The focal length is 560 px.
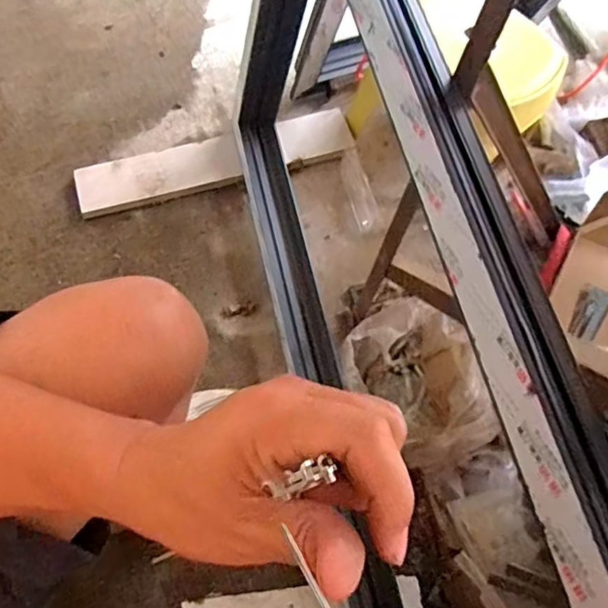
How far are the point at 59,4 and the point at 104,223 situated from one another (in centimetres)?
59.6

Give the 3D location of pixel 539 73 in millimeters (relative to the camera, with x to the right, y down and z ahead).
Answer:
(368, -367, 937)

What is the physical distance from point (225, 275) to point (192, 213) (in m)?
0.138

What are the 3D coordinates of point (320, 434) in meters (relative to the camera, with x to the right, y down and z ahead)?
(0.005, 0.052, 0.222)

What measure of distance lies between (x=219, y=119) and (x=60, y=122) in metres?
0.326

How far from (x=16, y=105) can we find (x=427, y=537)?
1.097 m

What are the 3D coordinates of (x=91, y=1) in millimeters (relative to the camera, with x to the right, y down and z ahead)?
(-481, -681, 1203)

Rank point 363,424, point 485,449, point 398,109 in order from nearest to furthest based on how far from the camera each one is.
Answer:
point 363,424 < point 398,109 < point 485,449

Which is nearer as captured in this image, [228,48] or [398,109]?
[398,109]

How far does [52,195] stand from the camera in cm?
100.9

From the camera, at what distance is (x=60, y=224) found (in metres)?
0.983

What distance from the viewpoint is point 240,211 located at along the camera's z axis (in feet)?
3.346

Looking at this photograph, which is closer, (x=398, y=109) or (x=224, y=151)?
(x=398, y=109)

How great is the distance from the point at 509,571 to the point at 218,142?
0.842 meters

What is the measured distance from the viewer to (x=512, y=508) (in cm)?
64.2

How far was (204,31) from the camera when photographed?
3.936 feet

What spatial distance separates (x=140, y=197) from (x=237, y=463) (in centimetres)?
86.9

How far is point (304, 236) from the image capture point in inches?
40.29

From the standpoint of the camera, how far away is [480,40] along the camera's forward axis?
48.0 centimetres

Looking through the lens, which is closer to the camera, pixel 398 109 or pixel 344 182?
pixel 398 109

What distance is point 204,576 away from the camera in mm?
779

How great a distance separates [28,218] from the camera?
3.261 ft

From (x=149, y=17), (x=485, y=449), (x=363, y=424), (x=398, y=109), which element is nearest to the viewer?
(x=363, y=424)
